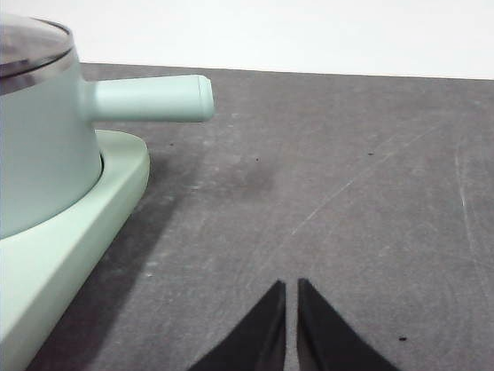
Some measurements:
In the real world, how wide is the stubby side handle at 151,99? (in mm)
approx. 28 millimeters
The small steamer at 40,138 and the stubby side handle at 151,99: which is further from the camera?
the stubby side handle
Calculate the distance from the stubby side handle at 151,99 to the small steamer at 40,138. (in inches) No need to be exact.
approx. 3 inches
